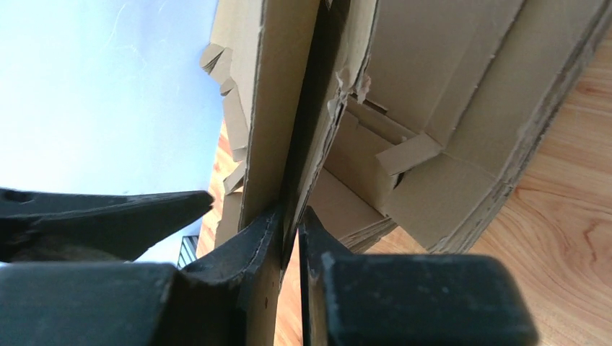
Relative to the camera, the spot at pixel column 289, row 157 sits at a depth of 12.6 centimetres.
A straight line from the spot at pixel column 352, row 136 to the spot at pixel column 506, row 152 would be 12.1 centimetres long.
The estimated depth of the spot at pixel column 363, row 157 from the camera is 26.0 centimetres.
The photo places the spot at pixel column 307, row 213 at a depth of 12.4 centimetres.
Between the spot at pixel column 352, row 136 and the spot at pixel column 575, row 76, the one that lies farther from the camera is the spot at pixel column 352, row 136.
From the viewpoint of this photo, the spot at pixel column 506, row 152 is 17.7 centimetres away.
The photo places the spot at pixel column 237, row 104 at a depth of 39.2 centimetres.
